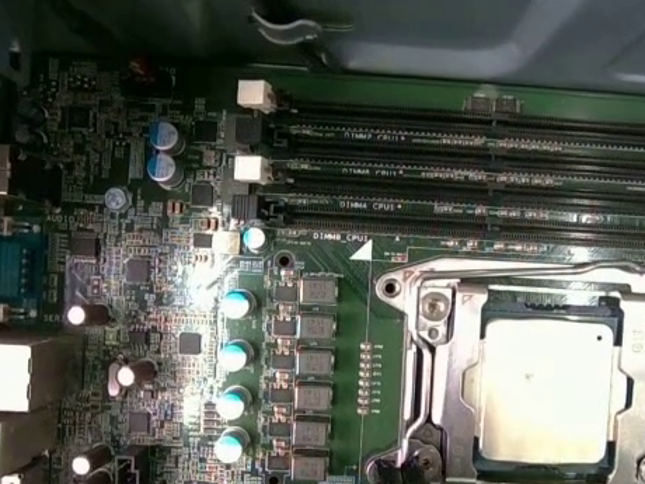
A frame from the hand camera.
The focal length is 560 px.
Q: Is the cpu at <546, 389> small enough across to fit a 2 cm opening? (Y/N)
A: N
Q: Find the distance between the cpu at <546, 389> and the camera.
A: 0.165 m
